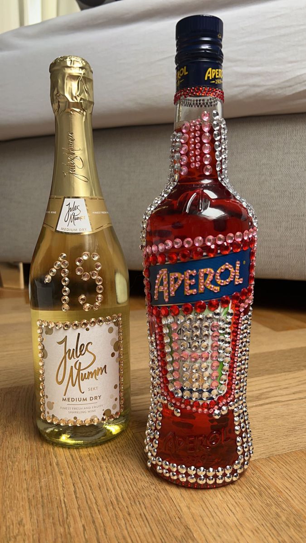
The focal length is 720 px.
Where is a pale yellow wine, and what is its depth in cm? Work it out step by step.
Pixel: (79, 284)
Endpoints: (70, 56), (84, 445)
Size in pixels = √((84 - 70)² + (445 - 56)²) = 389 px
Real size ≈ 28.9 cm
Depth = focal length · real size / size in pixels = 720 · 28.9 / 389 = 53.5 cm
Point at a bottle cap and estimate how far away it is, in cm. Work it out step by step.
Pixel: (199, 52)
Endpoints: (197, 87), (201, 15)
Size in pixels = √((201 - 197)² + (87 - 15)²) = 72 px
Real size ≈ 4.6 cm
Depth = focal length · real size / size in pixels = 720 · 4.6 / 72 = 46.0 cm
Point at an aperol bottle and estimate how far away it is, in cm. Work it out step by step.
Pixel: (200, 282)
Endpoints: (200, 15), (200, 484)
Size in pixels = 484 - 15 = 469 px
Real size ≈ 31.2 cm
Depth = focal length · real size / size in pixels = 720 · 31.2 / 469 = 47.9 cm
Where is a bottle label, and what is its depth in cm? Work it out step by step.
Pixel: (81, 371)
Endpoints: (78, 425), (82, 321)
Size in pixels = √((82 - 78)² + (425 - 321)²) = 104 px
Real size ≈ 7.7 cm
Depth = focal length · real size / size in pixels = 720 · 7.7 / 104 = 53.3 cm
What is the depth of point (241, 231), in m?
0.47
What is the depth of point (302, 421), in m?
0.58
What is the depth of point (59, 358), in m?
0.52
